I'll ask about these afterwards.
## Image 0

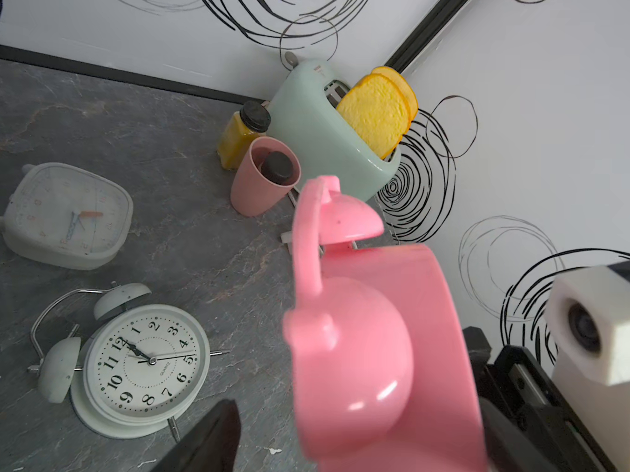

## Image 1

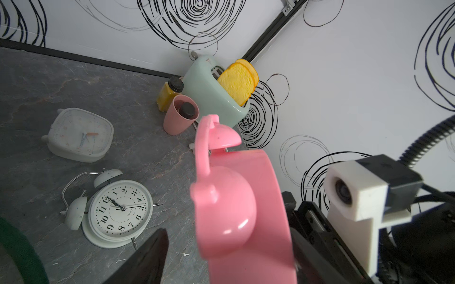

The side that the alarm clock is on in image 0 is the left.
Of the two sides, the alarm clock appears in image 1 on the left.
